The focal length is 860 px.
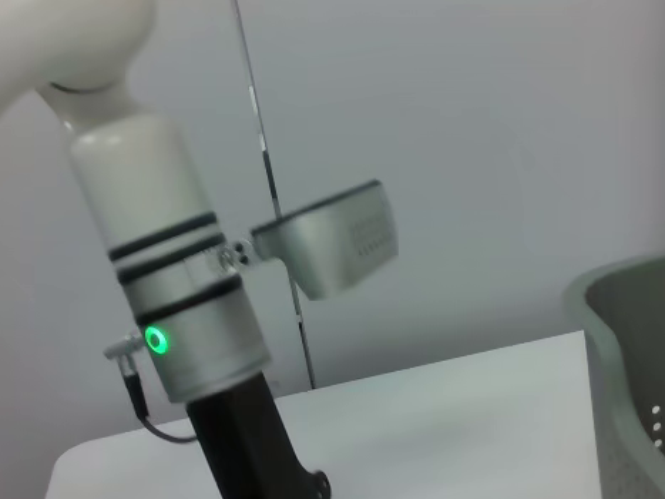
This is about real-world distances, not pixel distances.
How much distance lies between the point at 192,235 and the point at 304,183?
357 millimetres

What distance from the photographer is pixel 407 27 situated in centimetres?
72.7

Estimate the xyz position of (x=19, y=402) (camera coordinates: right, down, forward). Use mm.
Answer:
(-289, 142, 792)

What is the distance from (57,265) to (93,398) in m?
0.134

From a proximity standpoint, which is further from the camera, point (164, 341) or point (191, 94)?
point (191, 94)

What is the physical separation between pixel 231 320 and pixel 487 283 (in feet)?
1.461

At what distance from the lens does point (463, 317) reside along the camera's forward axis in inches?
32.39

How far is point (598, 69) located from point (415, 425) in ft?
1.135

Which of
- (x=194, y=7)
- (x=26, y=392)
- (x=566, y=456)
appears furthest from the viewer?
(x=26, y=392)

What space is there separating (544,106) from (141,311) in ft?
1.560

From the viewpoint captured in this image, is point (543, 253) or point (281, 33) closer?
point (281, 33)

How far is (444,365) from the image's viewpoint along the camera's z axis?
76.6cm

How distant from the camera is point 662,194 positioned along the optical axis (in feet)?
2.643

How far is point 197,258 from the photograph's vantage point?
40.8 centimetres

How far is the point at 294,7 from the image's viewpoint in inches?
27.93

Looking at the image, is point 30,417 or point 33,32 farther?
point 30,417

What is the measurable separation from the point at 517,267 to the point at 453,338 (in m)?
0.091

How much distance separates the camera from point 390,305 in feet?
2.658

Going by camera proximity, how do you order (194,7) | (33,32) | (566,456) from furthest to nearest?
(194,7) > (566,456) > (33,32)

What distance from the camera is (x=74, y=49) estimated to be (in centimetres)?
38.3

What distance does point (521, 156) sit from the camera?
0.777 meters

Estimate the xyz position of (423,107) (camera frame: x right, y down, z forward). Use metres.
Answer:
(0.078, -0.122, 0.751)

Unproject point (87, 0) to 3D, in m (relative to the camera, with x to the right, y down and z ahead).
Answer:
(-0.106, -0.108, 0.379)
